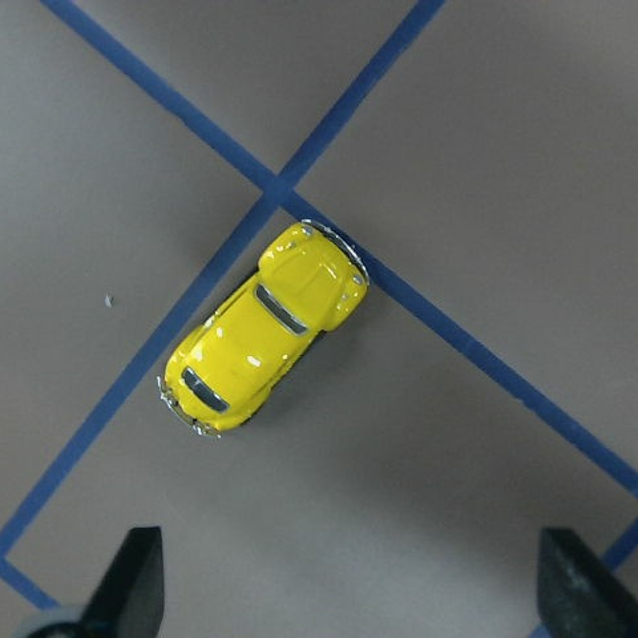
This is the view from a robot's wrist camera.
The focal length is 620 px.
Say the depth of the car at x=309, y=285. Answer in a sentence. In this image, the depth of the car is roughly 269 millimeters.
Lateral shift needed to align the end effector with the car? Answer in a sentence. With respect to the gripper tips, the lateral displacement of the car is 9 millimeters to the left.
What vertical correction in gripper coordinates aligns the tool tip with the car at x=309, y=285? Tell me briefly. Move the gripper 61 millimeters up.
